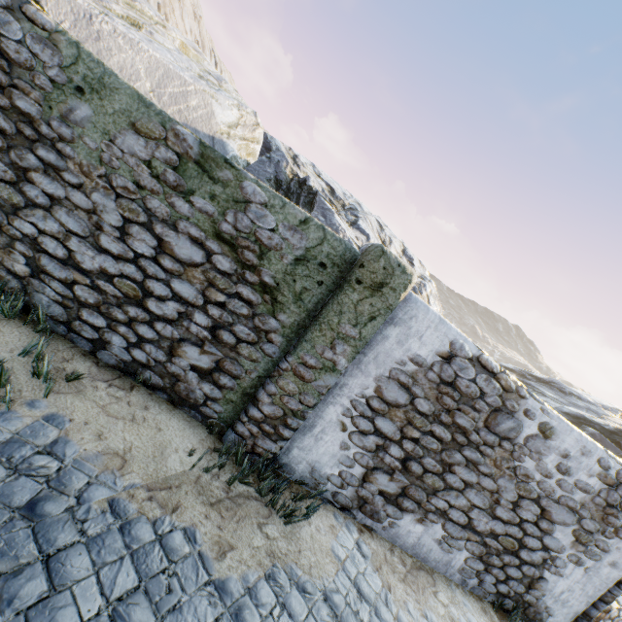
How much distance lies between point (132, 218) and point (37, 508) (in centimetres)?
286

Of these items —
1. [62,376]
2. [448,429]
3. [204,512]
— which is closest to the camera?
[204,512]

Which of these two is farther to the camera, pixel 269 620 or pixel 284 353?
pixel 284 353

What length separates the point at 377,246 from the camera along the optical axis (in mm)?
3625

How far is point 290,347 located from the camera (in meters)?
3.96

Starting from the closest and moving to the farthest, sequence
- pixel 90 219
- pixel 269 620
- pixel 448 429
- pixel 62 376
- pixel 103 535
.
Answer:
1. pixel 103 535
2. pixel 269 620
3. pixel 62 376
4. pixel 90 219
5. pixel 448 429

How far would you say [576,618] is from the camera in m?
4.91

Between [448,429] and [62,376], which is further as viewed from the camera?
[448,429]

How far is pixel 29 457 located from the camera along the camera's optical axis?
2531mm

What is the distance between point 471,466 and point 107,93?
641cm

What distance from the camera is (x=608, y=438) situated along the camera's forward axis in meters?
13.0

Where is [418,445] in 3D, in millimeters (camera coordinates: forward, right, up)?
(4266, 1473, -1846)

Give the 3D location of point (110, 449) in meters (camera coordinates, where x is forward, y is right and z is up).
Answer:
(3.03, -1.95, -1.35)

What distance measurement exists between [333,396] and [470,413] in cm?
188

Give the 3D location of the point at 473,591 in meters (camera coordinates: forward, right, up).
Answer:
(4.79, 2.51, -4.32)

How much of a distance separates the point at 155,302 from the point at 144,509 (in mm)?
2189

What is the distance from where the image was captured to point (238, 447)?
12.7 ft

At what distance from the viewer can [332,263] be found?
3.74 metres

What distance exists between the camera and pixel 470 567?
4.69 meters

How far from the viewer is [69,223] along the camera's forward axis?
11.8ft

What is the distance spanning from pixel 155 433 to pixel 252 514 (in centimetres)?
140

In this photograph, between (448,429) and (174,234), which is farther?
(448,429)

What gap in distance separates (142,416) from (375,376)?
2.86m
